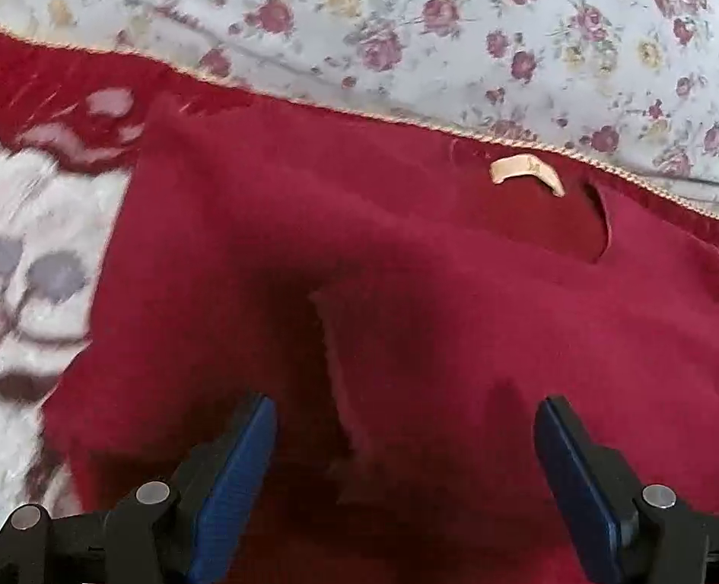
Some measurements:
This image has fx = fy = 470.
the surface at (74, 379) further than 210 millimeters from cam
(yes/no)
No
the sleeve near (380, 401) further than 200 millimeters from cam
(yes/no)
No
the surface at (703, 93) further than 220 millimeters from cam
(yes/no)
Yes
